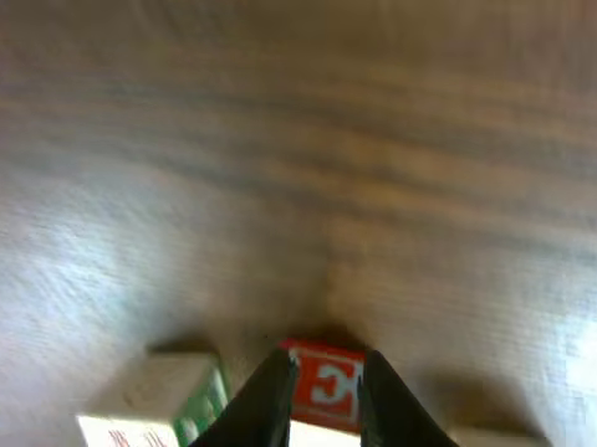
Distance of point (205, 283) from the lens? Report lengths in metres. 0.127 metres.
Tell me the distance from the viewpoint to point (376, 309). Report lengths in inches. 4.5 inches.
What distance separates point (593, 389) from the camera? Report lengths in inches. 4.1 inches.
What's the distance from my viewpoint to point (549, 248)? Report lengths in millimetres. 96 millimetres.
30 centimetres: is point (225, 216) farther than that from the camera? No.
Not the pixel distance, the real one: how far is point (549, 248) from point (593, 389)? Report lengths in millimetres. 45 millimetres.
